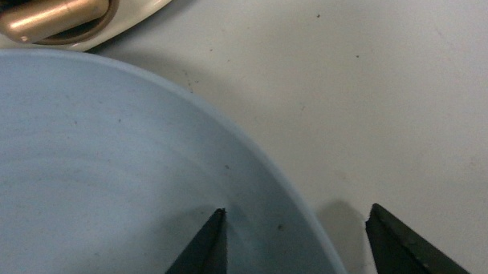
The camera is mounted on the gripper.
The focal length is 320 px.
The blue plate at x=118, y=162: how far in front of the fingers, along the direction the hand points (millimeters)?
That'd be 21 millimeters.

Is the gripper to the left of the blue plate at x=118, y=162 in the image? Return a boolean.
False

